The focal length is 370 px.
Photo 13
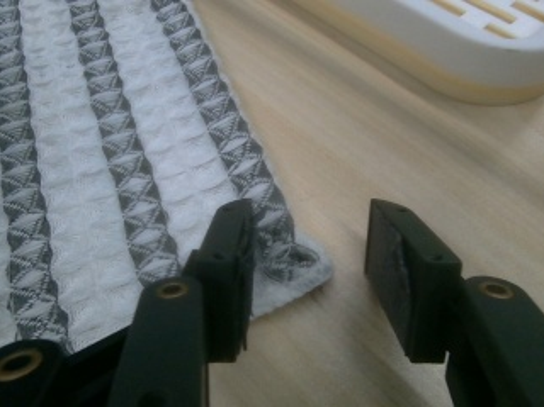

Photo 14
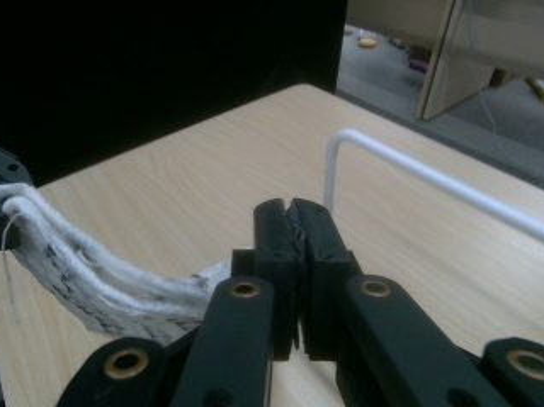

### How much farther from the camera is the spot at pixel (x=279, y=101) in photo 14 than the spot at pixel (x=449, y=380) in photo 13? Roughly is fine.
60 centimetres

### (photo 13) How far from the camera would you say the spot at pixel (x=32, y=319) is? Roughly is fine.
11 centimetres

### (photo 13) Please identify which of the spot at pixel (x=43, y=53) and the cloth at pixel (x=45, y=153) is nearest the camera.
the cloth at pixel (x=45, y=153)

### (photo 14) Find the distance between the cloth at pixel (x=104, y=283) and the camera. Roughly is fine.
12 centimetres

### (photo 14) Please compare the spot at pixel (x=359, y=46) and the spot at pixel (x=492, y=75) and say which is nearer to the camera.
the spot at pixel (x=492, y=75)

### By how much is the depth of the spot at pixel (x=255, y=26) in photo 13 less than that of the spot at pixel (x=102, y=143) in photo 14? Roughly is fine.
102 centimetres

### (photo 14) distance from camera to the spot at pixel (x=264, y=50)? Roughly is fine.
146 centimetres

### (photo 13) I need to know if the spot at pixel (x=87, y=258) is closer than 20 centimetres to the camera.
yes

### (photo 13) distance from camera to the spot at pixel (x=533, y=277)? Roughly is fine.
11 centimetres

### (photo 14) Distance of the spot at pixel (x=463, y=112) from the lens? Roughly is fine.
182 centimetres

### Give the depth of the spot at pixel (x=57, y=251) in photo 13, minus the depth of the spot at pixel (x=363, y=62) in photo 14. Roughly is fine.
-218 centimetres

